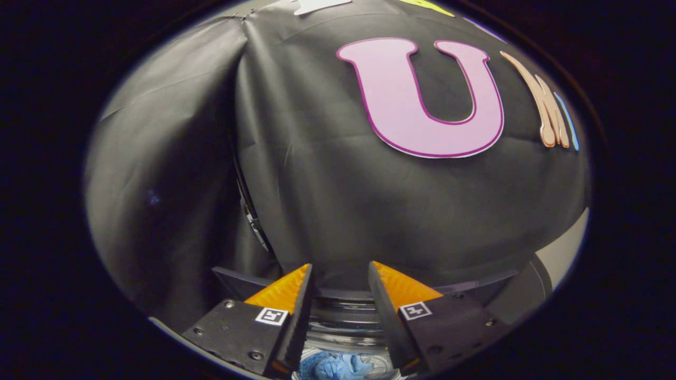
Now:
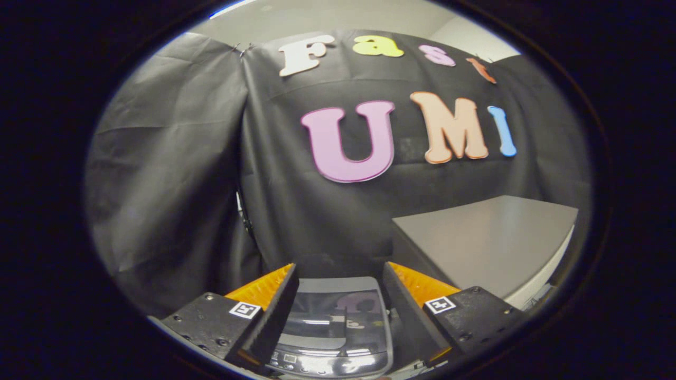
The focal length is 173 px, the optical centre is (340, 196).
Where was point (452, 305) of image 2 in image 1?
on the gripper
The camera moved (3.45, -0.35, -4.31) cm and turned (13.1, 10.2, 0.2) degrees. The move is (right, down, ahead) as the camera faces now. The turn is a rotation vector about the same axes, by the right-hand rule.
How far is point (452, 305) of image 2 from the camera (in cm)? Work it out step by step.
Match in image 1: it moves with the camera, so can't triangulate
Depth by eye ≈ 5.4 cm
